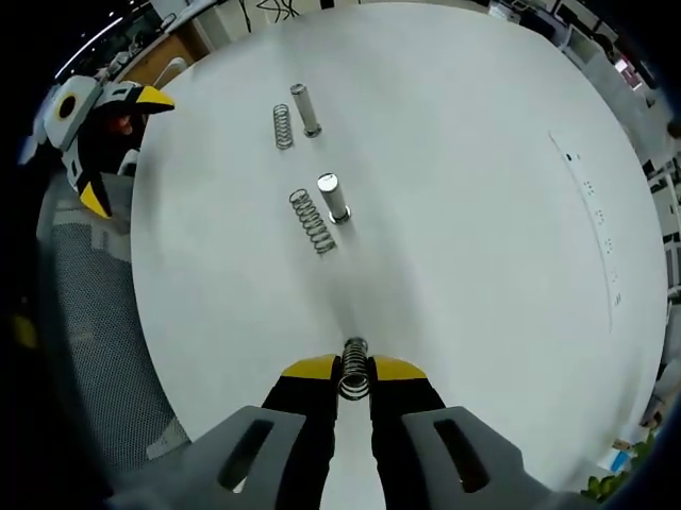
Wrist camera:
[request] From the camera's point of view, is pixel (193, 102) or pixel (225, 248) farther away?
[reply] pixel (193, 102)
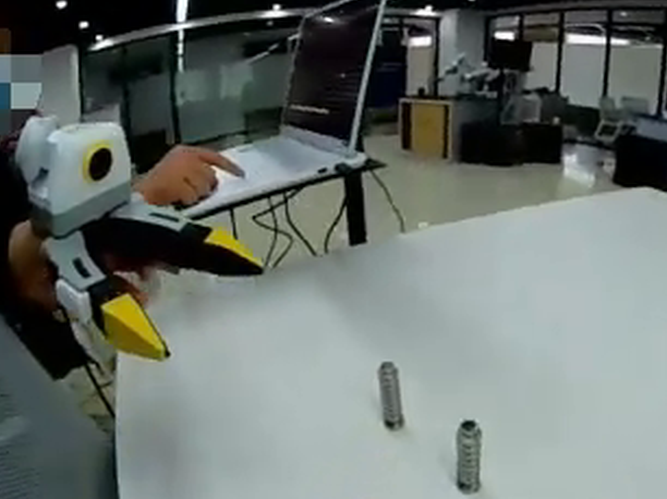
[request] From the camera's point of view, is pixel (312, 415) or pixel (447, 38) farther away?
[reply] pixel (447, 38)
